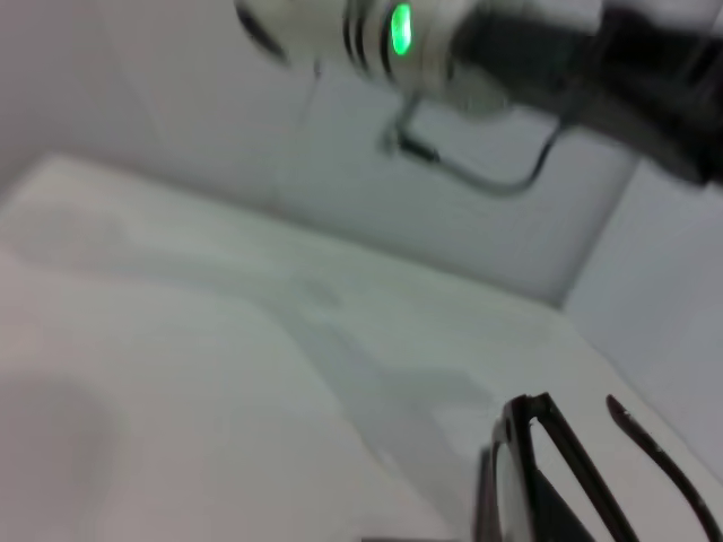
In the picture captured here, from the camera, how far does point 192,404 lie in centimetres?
37.7

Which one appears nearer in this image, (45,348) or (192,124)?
(45,348)

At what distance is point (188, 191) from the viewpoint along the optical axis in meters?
0.701

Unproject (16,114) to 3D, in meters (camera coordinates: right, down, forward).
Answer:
(-0.330, -0.148, 0.646)

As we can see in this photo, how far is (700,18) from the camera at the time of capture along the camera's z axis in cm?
71.9

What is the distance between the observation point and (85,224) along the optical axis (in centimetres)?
54.9

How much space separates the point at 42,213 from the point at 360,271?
0.298 meters

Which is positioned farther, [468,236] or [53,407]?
[468,236]

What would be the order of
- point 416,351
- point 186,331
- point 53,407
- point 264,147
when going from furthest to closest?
point 264,147
point 416,351
point 186,331
point 53,407

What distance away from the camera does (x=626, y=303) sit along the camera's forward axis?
724 mm

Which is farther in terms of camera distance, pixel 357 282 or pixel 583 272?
pixel 583 272

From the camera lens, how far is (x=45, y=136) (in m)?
0.658

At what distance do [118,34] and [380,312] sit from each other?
0.351m

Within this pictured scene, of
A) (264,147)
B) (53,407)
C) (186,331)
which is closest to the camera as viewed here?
(53,407)

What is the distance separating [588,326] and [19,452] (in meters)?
0.616

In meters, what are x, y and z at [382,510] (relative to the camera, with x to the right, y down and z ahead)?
(0.007, 0.124, 0.359)

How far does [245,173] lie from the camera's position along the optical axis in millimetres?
705

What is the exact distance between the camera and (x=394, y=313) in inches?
24.65

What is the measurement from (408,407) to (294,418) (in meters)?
0.101

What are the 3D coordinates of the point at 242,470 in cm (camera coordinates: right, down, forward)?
(-6.3, 9.9, 34.4)

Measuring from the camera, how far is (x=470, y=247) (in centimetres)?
78.9

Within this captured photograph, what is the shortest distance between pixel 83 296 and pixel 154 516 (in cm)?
19.2

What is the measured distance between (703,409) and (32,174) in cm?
61.9
